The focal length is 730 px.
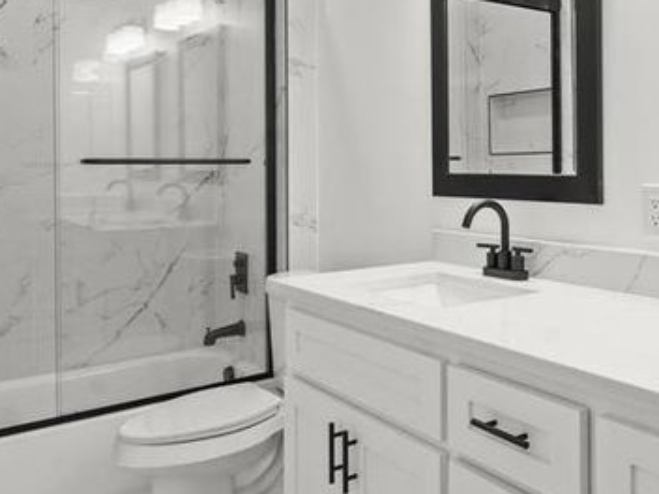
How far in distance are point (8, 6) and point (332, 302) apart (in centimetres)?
204

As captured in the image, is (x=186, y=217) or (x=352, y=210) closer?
(x=352, y=210)

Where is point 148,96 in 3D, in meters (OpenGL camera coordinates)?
(-0.67, 0.60, -3.09)

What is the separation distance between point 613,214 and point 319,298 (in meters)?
0.68

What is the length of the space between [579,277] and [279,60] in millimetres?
1648

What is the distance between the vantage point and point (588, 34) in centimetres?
154

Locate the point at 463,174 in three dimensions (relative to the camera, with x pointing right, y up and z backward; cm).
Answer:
(38, 20, -201)

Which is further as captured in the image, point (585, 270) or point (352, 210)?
point (352, 210)

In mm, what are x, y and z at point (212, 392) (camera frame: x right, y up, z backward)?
(-354, -471, -2670)

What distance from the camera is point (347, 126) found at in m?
2.60

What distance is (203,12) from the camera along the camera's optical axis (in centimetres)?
302

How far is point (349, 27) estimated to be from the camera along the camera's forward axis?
2554 mm

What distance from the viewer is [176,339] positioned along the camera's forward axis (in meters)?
3.15

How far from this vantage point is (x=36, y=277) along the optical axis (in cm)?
304

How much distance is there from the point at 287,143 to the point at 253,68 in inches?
13.2

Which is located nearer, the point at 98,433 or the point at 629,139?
the point at 629,139

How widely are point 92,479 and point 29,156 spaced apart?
1.17 meters

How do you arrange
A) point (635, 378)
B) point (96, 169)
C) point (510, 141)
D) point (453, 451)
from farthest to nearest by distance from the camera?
point (96, 169), point (510, 141), point (453, 451), point (635, 378)

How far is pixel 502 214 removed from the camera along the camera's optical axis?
1733 mm

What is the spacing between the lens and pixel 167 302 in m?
3.17

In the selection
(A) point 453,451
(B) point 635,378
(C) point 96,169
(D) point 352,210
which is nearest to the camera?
(B) point 635,378

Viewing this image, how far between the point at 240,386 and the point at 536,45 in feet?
5.12

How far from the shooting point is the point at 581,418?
964 mm
